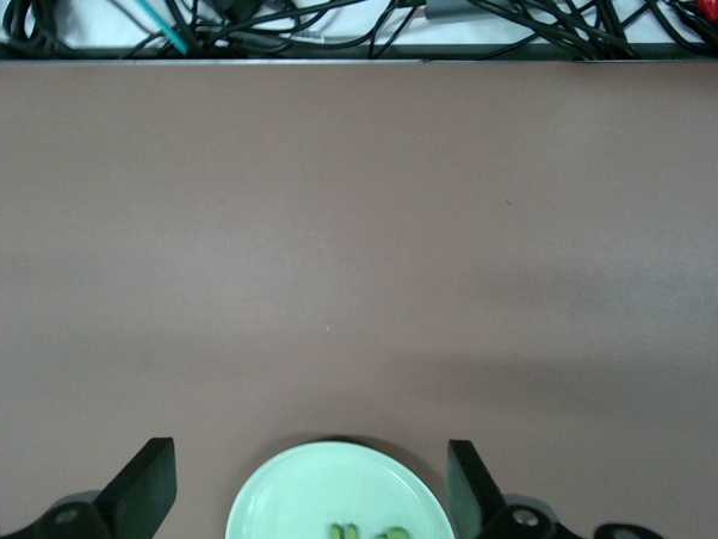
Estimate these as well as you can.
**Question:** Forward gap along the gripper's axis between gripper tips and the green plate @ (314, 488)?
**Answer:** 0.240 m

